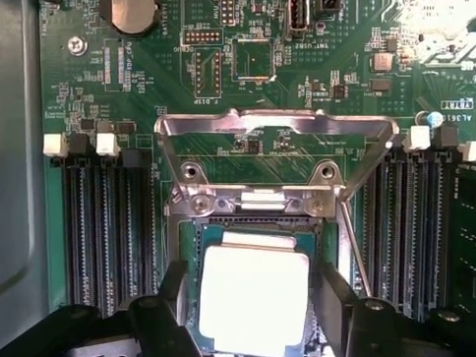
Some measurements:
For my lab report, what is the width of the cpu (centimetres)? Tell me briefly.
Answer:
Approximately 4.4cm.
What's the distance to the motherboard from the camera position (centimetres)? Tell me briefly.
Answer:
Estimated at 15.8cm.
